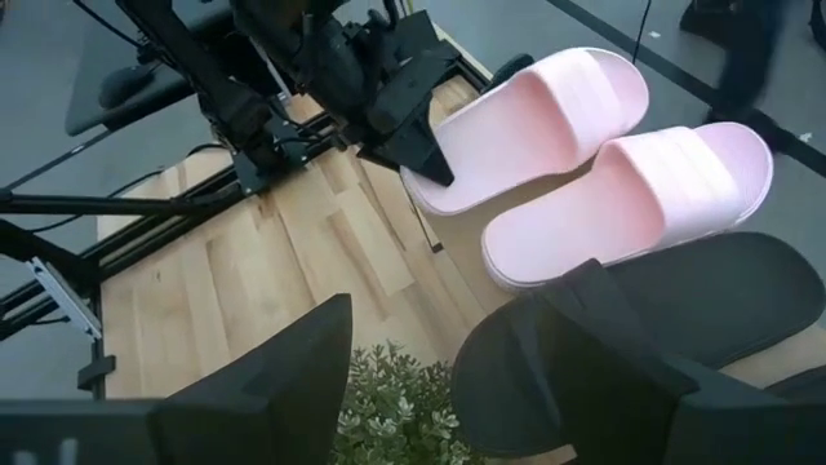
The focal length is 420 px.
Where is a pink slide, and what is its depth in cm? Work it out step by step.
Location: (537, 124)
Opposite edges: (419, 202), (632, 66)
Span in the image = sqrt((632 - 419)^2 + (202 - 66)^2) = 253 px
Physical span ≈ 23.7 cm
Depth = focal length * physical span / span in the image = 420 * 23.7 / 253 = 39.3 cm
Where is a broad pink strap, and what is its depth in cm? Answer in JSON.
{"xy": [684, 172], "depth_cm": 32.0}
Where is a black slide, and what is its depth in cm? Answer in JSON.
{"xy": [724, 292], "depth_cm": 28.1}
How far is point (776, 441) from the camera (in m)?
0.04
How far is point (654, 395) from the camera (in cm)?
6.2
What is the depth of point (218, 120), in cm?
59.6
